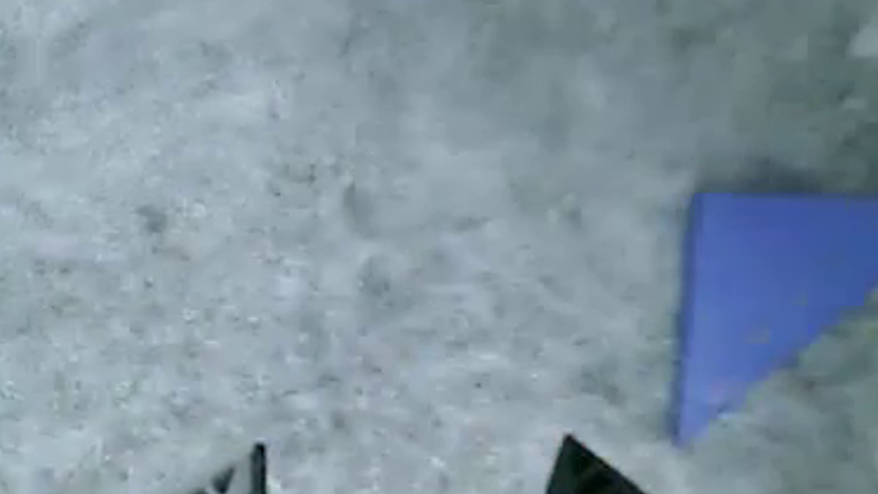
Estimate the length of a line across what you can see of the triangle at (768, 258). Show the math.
Real size ≈ 3.3 cm
Edges: (718, 194), (824, 329)
Apparent size = √((824 − 718)² + (329 − 194)²) = 172 px
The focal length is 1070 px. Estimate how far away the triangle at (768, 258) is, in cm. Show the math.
Depth = focal length × real size ÷ apparent size = 1070 × 3.3 ÷ 172 = 20.5 cm
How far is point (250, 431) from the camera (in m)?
0.218
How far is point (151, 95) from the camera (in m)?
0.202
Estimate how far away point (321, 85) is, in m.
0.201
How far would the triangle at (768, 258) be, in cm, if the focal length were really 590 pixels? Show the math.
Depth = focal length × real size ÷ apparent size = 590 × 3.3 ÷ 172 = 11.3 cm
